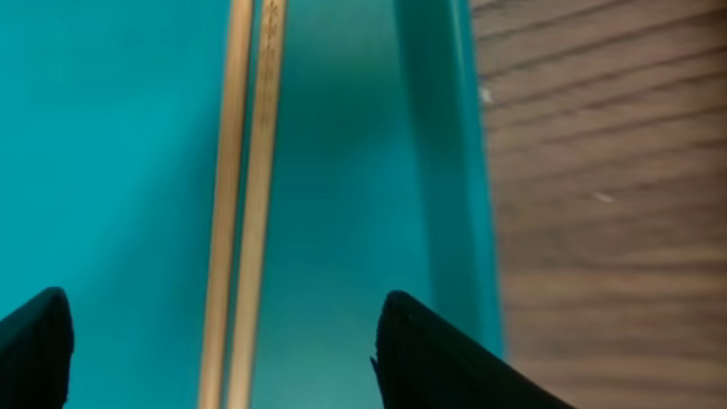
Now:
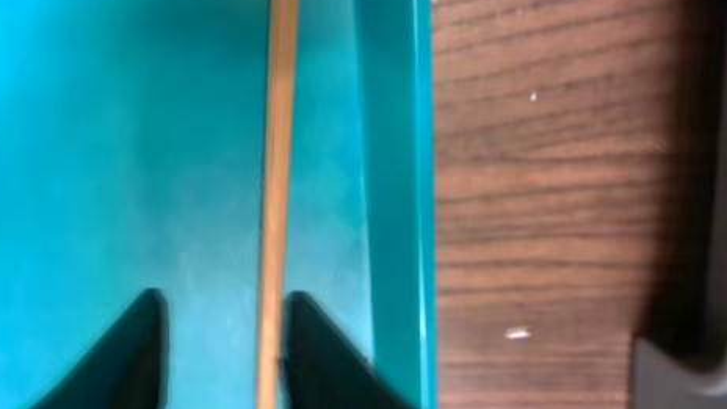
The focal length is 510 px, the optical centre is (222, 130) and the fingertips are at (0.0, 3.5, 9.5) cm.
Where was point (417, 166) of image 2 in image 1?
[478, 268]
